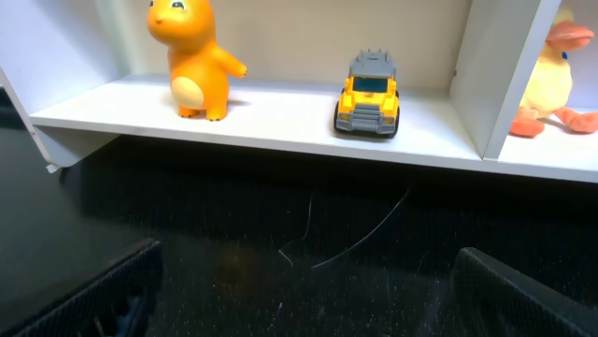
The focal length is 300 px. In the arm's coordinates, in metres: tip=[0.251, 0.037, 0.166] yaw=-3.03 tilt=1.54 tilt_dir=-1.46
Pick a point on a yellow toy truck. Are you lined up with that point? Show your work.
Yellow toy truck: pixel (368, 110)
Going straight down, the gripper lands: below the image
Offset right in the image ≈ 0.058 m
Offset up in the image ≈ 0.208 m
Image right, in the arm's axes = (cos(yaw), sin(yaw)) = (cos(-3.03), sin(-3.03)) = (-0.994, -0.111)
Image up, in the arm's axes = (-sin(yaw), cos(yaw)) = (0.111, -0.994)
Move = offset right · image right + offset up · image up = 0.058 · (-0.994, -0.111) + 0.208 · (0.111, -0.994) = (-0.035, -0.213) m
Goal = tip + move = (0.251, 0.037) + (-0.035, -0.213) = (0.216, -0.176) m
Length of the move = √((-0.035)² + (-0.213)²) = 0.216 m
Lined up (within 0.02 m)? 0.216 ≥ 0.02, so no
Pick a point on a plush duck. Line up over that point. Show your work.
Plush duck: pixel (545, 98)
Going straight down, the gripper lands: below the image
Offset right in the image ≈ 0.237 m
Offset up in the image ≈ 0.244 m
Image right, in the arm's axes = (cos(yaw), sin(yaw)) = (cos(-3.03), sin(-3.03)) = (-0.994, -0.111)
Image up, in the arm's axes = (-sin(yaw), cos(yaw)) = (0.111, -0.994)
Move = offset right · image right + offset up · image up = 0.237 · (-0.994, -0.111) + 0.244 · (0.111, -0.994) = (-0.208, -0.269) m
Goal = tip + move = (0.251, 0.037) + (-0.208, -0.269) = (0.043, -0.232) m
Length of the move = √((-0.208)² + (-0.269)²) = 0.340 m
Already lined up (within 0.02 m)? 0.340 ≥ 0.02, so no
